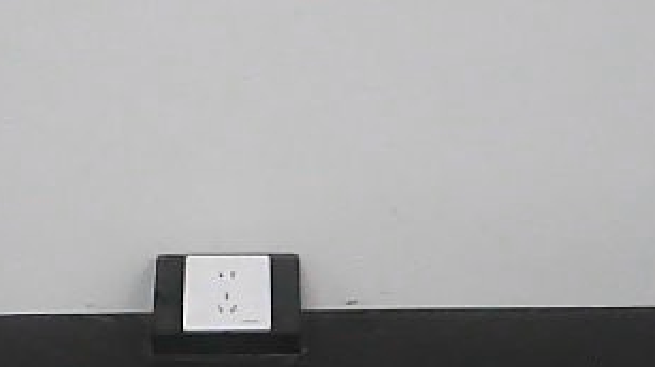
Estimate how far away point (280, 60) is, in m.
1.00
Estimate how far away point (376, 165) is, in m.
1.05
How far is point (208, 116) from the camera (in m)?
1.02
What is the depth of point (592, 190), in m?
1.06
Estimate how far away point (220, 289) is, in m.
1.04
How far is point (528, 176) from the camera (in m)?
1.06
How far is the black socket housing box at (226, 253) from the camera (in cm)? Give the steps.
Actual size ≈ 14.5 cm
Opposite edges: (156, 254), (297, 252)
Size in the image = √((297 − 156)² + (254 − 252)²) = 141 px
Focal length ≈ 1050 px
Depth = focal length × actual size ÷ size in the image = 1050 × 14.5 ÷ 141 = 108.0 cm
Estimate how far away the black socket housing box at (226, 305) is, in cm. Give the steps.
Actual size ≈ 14.8 cm
Opposite edges: (152, 305), (299, 305)
Size in the image = 299 − 152 = 147 px
Depth = focal length × actual size ÷ size in the image = 1050 × 14.8 ÷ 147 = 105.7 cm
